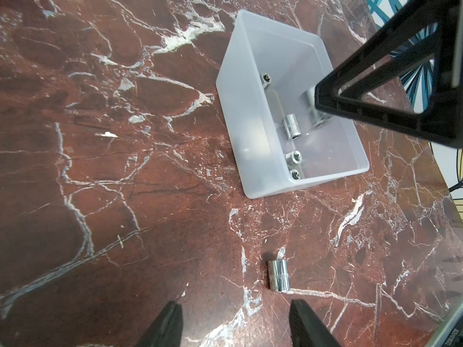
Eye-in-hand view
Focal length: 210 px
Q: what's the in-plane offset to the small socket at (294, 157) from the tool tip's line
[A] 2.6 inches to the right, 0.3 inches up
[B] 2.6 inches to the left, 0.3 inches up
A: [A]
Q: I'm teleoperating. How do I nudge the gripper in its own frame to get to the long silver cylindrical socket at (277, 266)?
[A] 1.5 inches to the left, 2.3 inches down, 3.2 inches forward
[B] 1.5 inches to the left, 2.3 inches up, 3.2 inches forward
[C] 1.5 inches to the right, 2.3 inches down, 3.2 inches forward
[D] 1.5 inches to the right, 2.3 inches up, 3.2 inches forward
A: [C]
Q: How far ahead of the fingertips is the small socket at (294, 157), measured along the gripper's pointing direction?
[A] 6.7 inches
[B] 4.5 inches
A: [A]
